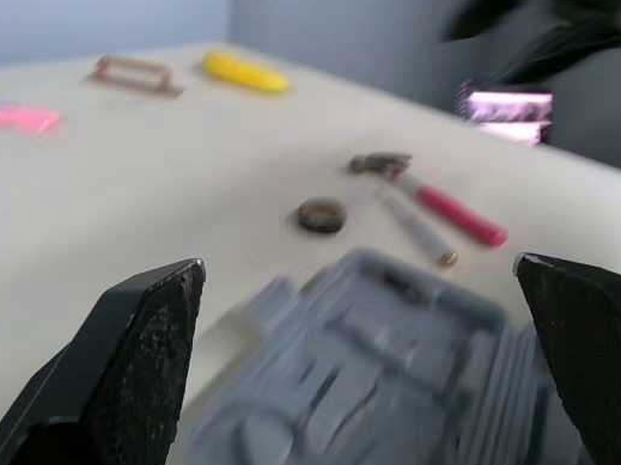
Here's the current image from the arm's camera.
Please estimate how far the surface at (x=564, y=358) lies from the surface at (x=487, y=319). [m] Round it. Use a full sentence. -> The direct distance between the surface at (x=564, y=358) and the surface at (x=487, y=319) works out to 0.23 meters.
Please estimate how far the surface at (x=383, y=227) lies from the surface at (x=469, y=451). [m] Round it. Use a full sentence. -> The direct distance between the surface at (x=383, y=227) and the surface at (x=469, y=451) works out to 0.22 meters.
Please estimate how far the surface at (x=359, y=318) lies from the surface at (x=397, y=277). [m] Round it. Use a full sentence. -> The direct distance between the surface at (x=359, y=318) and the surface at (x=397, y=277) works out to 0.06 meters.
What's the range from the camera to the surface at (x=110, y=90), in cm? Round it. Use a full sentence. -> Seen from the camera, the surface at (x=110, y=90) lies at a depth of 62 centimeters.
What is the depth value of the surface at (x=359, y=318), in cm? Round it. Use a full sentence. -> Relative to the camera, the surface at (x=359, y=318) sits at a depth of 29 centimeters.
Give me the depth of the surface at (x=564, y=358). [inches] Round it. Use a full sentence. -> Seen from the camera, the surface at (x=564, y=358) lies at a depth of 3 inches.
